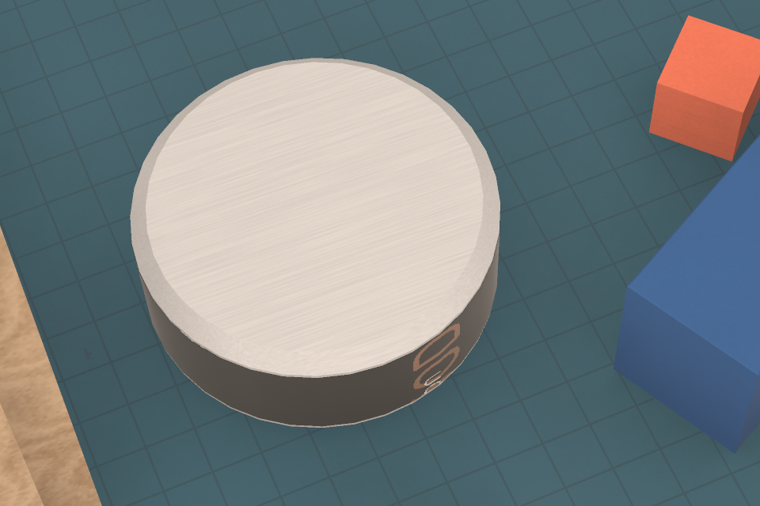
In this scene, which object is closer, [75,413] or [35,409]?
[35,409]

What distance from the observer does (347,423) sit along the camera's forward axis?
475 mm

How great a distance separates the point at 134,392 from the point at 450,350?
0.250 ft

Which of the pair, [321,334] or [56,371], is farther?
[56,371]

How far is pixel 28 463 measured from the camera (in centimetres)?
42.2

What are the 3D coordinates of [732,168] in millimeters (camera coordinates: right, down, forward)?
(79, -19, 464)

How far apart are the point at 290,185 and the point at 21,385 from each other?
0.327 ft

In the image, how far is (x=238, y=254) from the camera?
0.46 m

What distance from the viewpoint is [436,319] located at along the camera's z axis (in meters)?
0.46

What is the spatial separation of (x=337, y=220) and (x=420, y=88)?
0.137 ft

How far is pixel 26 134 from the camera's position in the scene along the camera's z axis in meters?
0.52

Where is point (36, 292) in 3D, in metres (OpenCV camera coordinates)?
(-0.083, 0.010, 0.500)

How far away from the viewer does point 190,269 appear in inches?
18.18

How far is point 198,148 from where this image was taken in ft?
1.57

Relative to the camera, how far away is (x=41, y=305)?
19.62 inches

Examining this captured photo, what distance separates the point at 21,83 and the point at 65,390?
0.09m

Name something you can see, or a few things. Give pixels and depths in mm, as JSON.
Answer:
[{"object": "can", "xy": [317, 241], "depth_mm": 465}]

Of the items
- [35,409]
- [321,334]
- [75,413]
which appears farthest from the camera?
[75,413]
